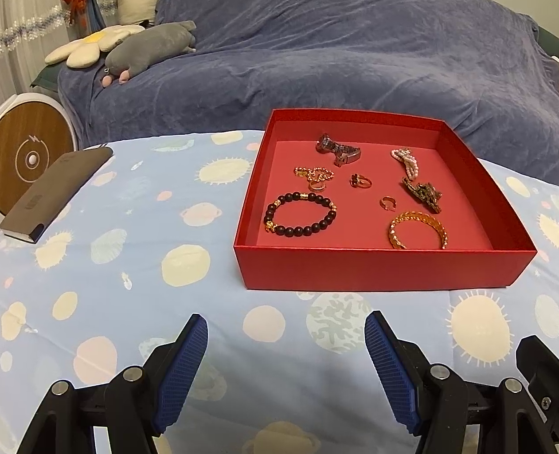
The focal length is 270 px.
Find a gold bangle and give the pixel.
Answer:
(418, 229)

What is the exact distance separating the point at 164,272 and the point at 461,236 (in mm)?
281

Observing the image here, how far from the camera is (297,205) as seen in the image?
0.27 m

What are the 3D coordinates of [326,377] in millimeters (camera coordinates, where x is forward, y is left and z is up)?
(154, -30, -95)

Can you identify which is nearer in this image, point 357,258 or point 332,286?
point 357,258

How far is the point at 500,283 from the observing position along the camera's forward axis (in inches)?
7.02

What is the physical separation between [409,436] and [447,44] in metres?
1.29

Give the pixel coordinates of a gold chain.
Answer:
[314,175]

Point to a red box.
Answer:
[375,270]

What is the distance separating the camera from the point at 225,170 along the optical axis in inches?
12.82

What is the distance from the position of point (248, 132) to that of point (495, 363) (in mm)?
411

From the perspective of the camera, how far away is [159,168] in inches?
13.51

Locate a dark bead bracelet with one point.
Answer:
(300, 213)

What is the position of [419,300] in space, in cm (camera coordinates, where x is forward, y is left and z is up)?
(18.8, -10.8, -5.5)

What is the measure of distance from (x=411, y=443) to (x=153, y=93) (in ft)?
3.38

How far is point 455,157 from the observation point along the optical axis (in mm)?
290

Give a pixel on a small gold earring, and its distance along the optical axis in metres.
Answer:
(388, 202), 0.269 metres

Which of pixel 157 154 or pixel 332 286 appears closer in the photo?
pixel 332 286

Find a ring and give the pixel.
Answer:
(360, 180)

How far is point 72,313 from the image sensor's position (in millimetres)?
192

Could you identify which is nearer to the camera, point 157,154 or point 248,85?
point 157,154

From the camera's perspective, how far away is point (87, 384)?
0.15 meters

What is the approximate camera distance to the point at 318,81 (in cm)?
69.8
